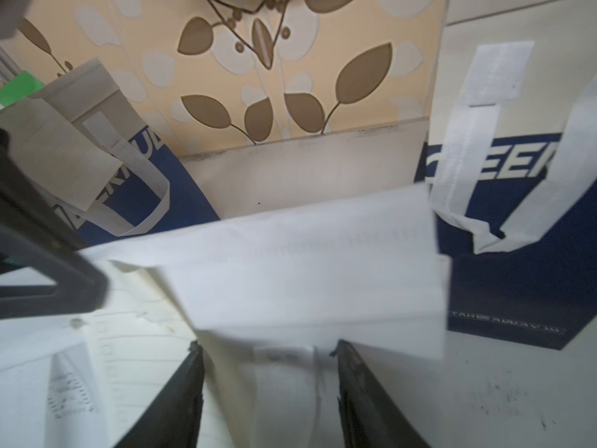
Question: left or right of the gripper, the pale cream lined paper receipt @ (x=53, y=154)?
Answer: Left

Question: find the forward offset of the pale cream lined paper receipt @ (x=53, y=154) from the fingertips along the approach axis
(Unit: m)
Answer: 0.199 meters

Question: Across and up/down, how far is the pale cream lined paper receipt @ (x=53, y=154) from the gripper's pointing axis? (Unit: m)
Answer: 0.227 meters to the left / 0.027 meters up

